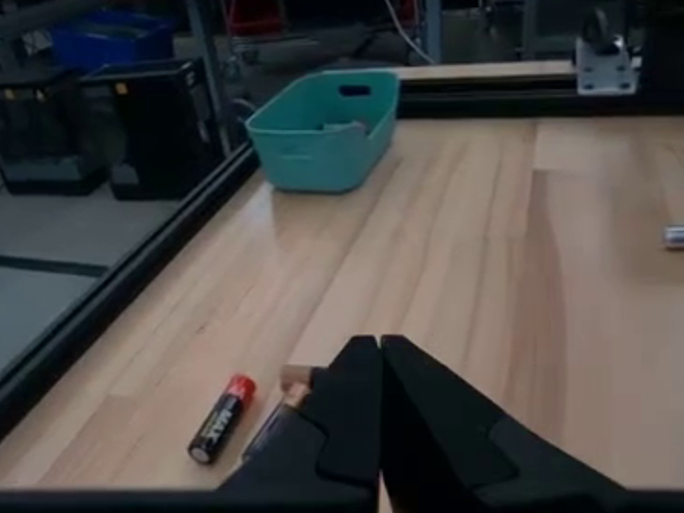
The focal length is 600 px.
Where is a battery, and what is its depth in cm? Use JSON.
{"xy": [209, 441], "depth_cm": 28.1}
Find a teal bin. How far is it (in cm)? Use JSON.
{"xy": [320, 134], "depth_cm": 47.0}
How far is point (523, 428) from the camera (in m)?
0.070
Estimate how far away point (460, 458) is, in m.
0.063
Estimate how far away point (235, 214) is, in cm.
50.3
